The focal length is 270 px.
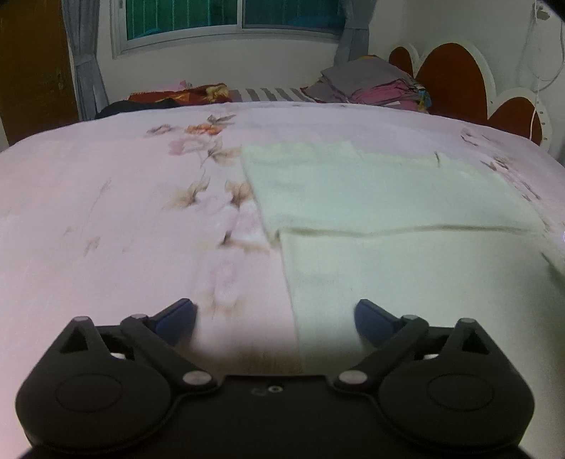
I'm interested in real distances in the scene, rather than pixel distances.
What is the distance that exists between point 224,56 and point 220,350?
1872 millimetres

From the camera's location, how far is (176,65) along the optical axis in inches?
56.24

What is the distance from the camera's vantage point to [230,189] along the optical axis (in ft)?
0.788

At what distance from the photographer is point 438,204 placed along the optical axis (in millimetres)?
245

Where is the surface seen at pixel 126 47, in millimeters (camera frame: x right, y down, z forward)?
(-1029, -1239, 1230)

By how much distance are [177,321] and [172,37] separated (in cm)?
190.5

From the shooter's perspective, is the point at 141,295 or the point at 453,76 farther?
the point at 453,76

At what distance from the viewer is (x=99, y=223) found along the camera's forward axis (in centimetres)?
19.3

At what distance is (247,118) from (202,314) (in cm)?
32.3

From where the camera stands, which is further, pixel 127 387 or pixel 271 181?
pixel 271 181

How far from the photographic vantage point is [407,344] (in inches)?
2.97

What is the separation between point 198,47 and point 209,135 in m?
1.605

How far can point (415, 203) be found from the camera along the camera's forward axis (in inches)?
9.49

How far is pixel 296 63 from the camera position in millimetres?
1621

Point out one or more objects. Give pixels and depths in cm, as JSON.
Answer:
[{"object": "flowered bed", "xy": [115, 212], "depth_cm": 20.5}, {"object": "pale cloth", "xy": [382, 212], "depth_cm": 22.5}]

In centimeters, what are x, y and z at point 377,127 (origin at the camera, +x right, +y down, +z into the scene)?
(16.1, -17.4, 40.8)

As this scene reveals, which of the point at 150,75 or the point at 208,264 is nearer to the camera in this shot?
the point at 208,264

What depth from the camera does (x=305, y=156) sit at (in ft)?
0.965
